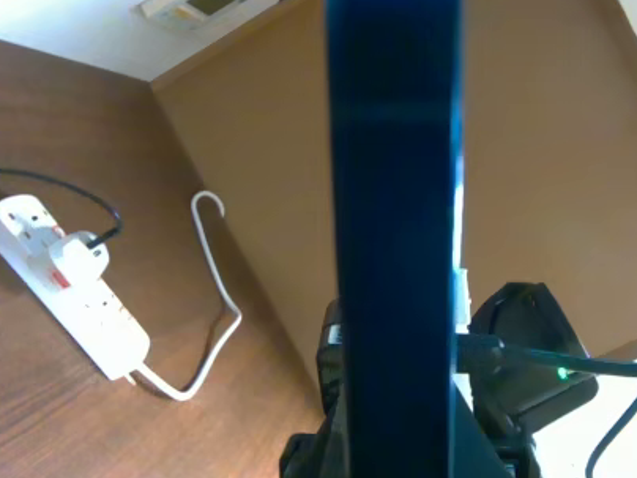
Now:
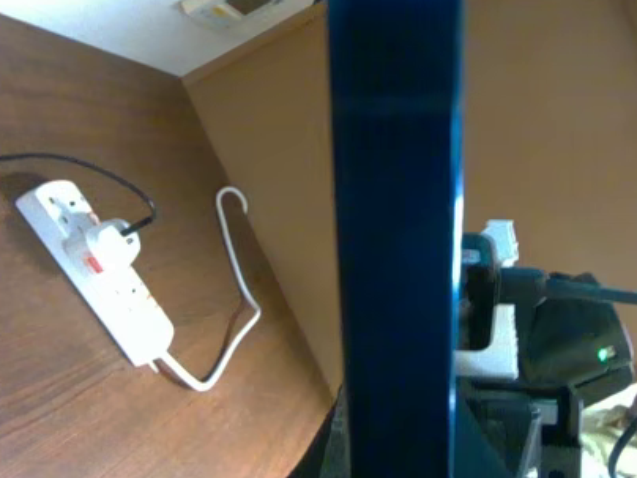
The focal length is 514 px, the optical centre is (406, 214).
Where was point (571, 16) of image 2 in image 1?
[540, 2]
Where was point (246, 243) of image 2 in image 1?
[225, 248]
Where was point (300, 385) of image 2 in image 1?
[287, 387]
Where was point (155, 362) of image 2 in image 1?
[131, 374]
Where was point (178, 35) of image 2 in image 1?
[141, 39]
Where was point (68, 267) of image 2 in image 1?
[33, 283]
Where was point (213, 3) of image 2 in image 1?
[174, 5]
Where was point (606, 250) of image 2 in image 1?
[585, 235]
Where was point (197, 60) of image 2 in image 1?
[164, 65]
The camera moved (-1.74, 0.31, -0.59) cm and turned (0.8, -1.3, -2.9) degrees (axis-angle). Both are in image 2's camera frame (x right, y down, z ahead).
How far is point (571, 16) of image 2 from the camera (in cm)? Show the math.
In image 1: (540, 2)
Lens distortion: small
Corrected for the turn = (540, 2) rotated by (-0.8, 1.3, 2.9) degrees = (562, 16)
Shift in x = 562 - 571 = -9 px, too small to triangulate
Estimated depth: about 83.5 cm
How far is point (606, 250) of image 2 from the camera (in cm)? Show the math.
In image 1: (585, 235)
Lens distortion: small
Corrected for the turn = (585, 235) rotated by (-0.8, 1.3, 2.9) degrees = (597, 252)
Shift in x = 597 - 606 = -9 px, too small to triangulate
Estimated depth: about 84.6 cm
